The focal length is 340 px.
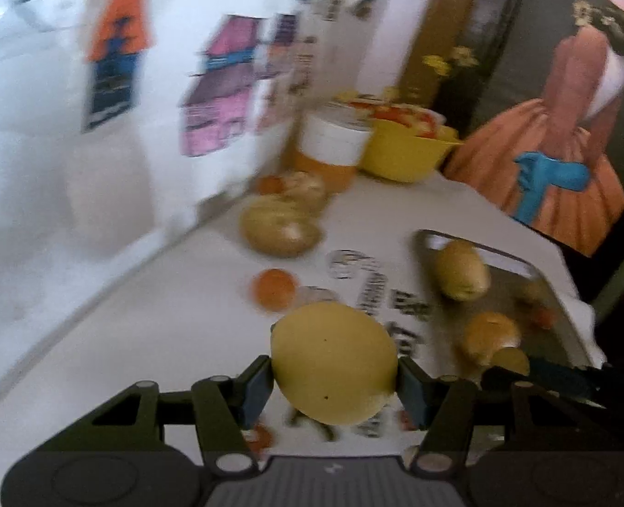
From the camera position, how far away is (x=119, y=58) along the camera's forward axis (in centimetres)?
14.0

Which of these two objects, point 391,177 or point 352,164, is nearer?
point 352,164

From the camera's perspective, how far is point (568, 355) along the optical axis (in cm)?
28.4

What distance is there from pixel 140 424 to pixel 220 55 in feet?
0.740

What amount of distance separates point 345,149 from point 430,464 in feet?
1.198

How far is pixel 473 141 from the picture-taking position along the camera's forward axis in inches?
30.94

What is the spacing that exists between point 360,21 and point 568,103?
0.626 m

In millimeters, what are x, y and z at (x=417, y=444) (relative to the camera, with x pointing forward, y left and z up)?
(184, -65, -119)

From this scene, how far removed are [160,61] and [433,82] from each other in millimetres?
539

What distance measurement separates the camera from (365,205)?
0.427 meters

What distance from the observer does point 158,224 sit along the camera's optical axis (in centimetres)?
22.0

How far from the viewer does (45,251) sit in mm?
150

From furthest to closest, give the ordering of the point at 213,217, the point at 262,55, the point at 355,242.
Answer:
the point at 355,242
the point at 213,217
the point at 262,55

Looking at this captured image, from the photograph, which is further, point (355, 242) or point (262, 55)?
point (355, 242)

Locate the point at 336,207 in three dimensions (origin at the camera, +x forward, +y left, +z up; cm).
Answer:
(40.1, -2.8, 5.4)

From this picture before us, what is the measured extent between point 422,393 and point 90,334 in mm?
199

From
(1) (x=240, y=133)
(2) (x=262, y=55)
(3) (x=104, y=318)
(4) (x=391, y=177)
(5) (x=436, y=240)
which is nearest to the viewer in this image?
(3) (x=104, y=318)

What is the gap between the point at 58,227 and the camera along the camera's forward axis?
15.4 centimetres

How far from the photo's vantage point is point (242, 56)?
0.222m

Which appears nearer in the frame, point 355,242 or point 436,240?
point 355,242

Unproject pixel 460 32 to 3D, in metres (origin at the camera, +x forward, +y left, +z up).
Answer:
(0.493, -0.262, 0.416)

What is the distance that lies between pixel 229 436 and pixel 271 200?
8.76 inches

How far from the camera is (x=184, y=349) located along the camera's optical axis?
0.200 meters
